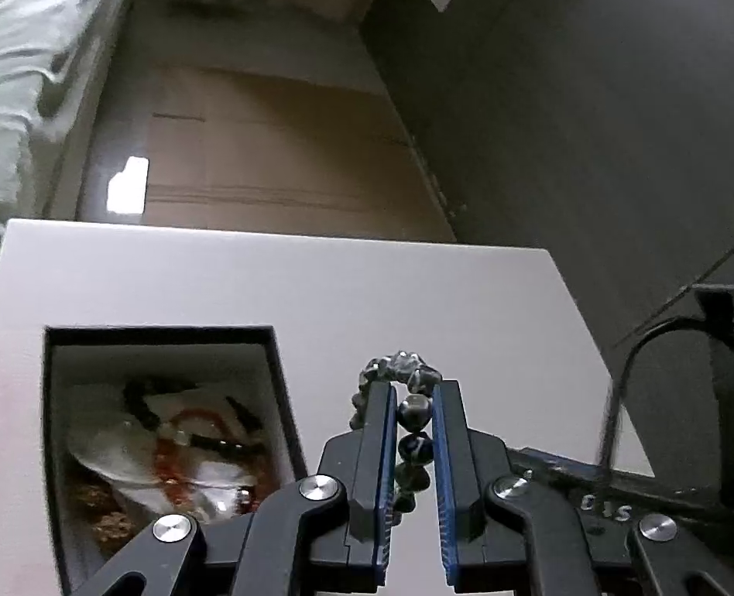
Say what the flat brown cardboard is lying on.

The floor.

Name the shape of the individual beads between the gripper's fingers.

Round, like small spheres.

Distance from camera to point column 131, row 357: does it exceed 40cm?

No

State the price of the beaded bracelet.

Can't tell from the photo.

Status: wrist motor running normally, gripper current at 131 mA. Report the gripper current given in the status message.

The gripper current is 131 mA.

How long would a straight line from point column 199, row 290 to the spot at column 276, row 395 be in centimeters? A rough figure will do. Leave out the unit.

11

